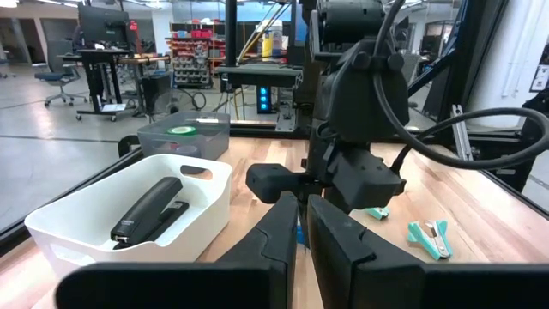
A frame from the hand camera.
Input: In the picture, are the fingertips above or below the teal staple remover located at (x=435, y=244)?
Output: In the picture, the fingertips are above the teal staple remover located at (x=435, y=244).
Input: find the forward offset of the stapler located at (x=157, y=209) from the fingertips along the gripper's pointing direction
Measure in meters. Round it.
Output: 0.22m along the approach axis.
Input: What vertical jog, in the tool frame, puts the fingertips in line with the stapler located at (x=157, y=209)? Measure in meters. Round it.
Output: Move the gripper 0.13m down.
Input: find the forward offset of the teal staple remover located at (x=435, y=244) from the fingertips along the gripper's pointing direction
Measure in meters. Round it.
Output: 0.21m along the approach axis.
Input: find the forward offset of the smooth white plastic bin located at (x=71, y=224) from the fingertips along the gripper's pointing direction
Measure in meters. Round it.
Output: 0.16m along the approach axis.
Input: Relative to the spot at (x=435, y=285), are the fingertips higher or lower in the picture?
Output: The fingertips are higher in the picture.
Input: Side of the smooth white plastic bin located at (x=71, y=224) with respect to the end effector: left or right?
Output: That's left.
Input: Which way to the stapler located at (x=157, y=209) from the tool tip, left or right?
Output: It's left for the stapler located at (x=157, y=209).
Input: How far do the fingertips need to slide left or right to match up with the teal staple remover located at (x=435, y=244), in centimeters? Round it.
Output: About 20cm to the right.
